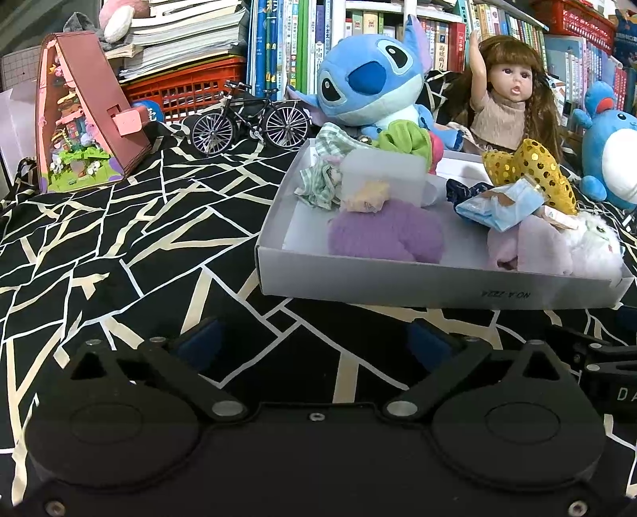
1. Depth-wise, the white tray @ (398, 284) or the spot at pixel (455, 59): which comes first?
white tray @ (398, 284)
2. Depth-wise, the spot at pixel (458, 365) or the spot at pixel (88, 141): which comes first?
spot at pixel (458, 365)
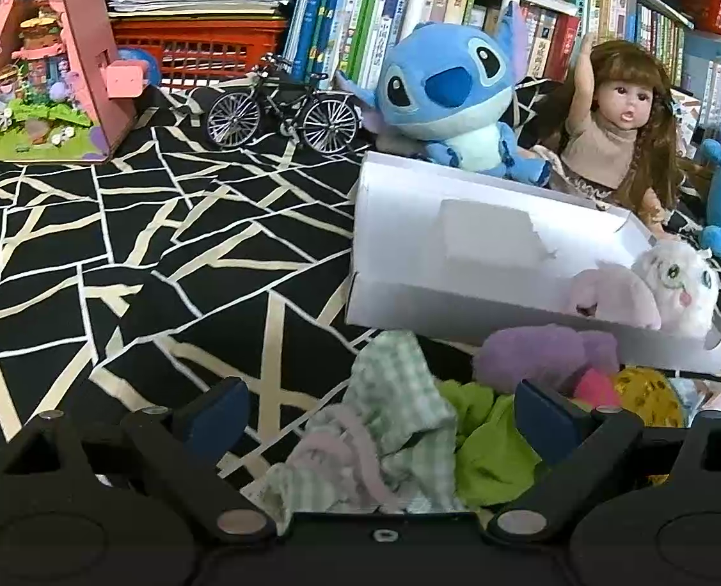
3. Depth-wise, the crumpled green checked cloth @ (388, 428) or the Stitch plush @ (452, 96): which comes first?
crumpled green checked cloth
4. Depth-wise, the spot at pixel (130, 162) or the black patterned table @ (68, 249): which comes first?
black patterned table @ (68, 249)
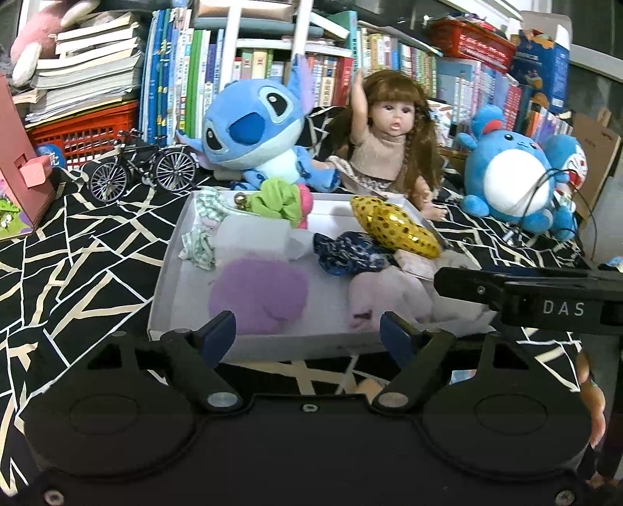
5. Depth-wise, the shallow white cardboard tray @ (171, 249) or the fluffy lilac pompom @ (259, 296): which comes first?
fluffy lilac pompom
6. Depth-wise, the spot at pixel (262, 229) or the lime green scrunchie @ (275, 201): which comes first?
spot at pixel (262, 229)
